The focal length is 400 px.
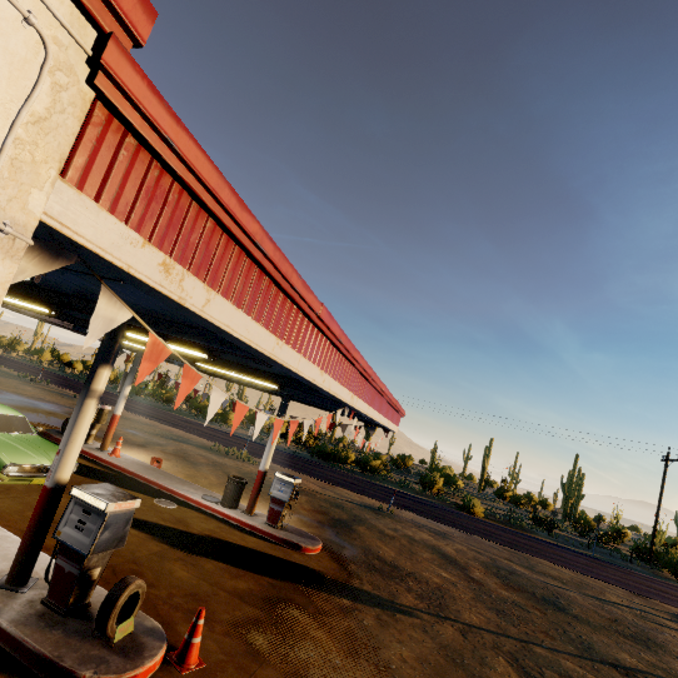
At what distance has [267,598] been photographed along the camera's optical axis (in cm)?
760

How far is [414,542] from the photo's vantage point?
15.1m

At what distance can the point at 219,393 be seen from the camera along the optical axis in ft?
12.0

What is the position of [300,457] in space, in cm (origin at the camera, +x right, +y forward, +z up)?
(-322, 3183, -966)

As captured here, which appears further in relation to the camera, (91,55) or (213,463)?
(213,463)

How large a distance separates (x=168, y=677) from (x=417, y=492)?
29.4 metres

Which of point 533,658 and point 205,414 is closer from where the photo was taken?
point 533,658

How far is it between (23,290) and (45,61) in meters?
6.76

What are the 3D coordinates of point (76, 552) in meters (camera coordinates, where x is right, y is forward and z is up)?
(-3.48, 4.94, -2.83)

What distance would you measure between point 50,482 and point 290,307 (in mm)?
4460

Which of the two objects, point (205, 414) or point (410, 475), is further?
point (410, 475)

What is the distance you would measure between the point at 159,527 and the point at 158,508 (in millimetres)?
1396

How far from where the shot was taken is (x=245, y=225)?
275cm

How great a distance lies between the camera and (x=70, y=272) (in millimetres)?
4251

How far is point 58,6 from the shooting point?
148 centimetres

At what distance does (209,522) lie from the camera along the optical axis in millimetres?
10712

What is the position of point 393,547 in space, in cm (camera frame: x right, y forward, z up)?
(186, 1389, -738)

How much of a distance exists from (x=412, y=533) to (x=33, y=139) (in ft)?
57.8

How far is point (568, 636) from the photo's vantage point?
10.6 m

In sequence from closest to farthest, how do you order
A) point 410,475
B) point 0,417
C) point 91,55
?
point 91,55, point 0,417, point 410,475

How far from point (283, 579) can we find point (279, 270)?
7.99 meters

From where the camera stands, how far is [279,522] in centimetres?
1156

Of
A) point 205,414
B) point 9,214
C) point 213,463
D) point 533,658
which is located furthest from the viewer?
point 205,414
